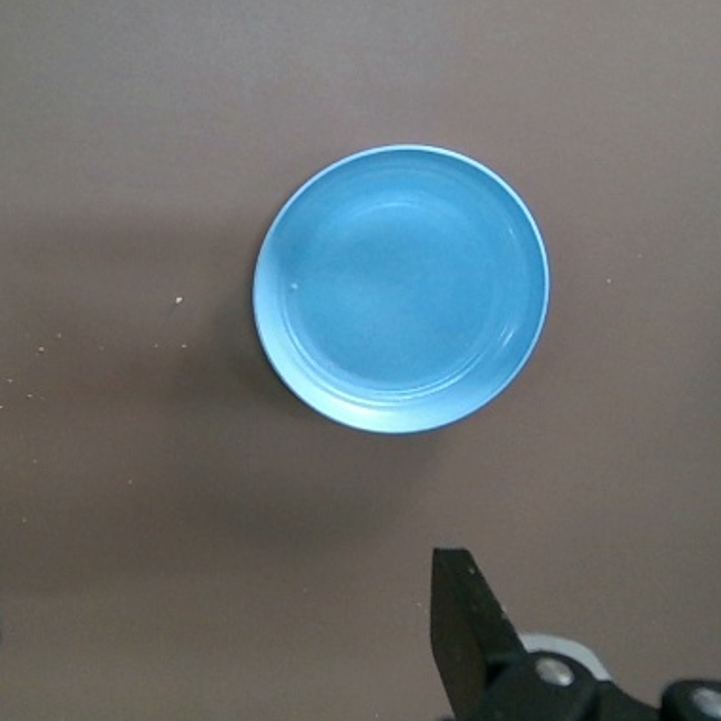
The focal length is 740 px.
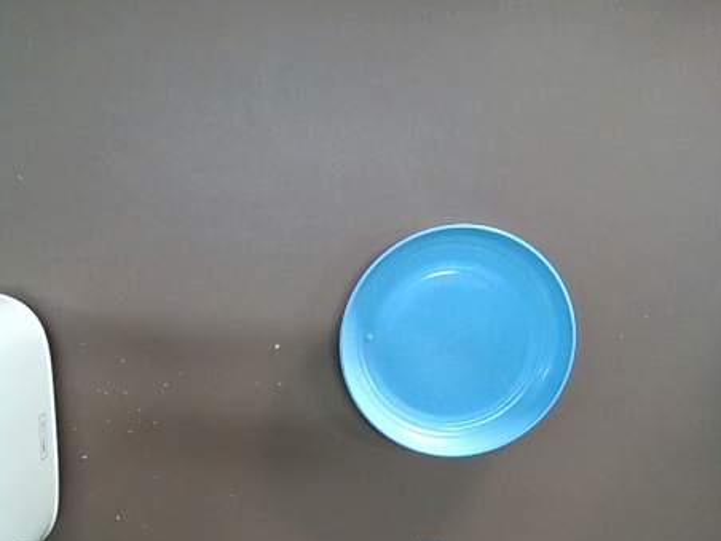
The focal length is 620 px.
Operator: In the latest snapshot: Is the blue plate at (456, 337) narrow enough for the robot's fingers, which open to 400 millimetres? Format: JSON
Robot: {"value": true}
